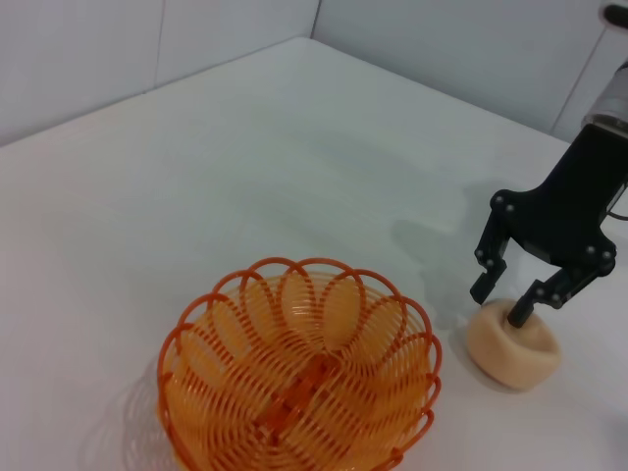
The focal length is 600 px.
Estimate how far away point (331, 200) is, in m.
0.54
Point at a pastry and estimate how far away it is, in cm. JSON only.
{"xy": [512, 345], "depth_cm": 39.1}
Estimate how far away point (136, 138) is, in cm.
53.6
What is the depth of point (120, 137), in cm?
53.0
